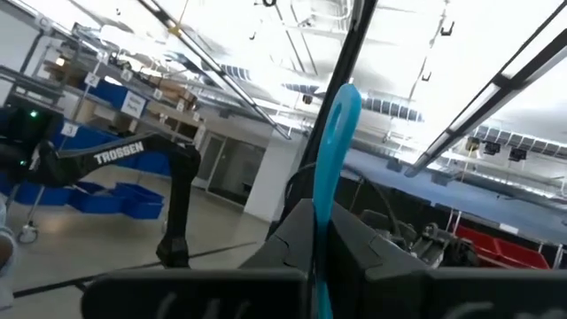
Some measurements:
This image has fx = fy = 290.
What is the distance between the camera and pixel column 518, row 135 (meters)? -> 3.16 meters
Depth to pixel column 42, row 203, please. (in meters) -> 2.68 meters
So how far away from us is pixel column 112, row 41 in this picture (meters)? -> 4.04 meters
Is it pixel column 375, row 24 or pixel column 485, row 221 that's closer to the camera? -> pixel column 375, row 24
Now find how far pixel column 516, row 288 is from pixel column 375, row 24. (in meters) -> 3.10 meters
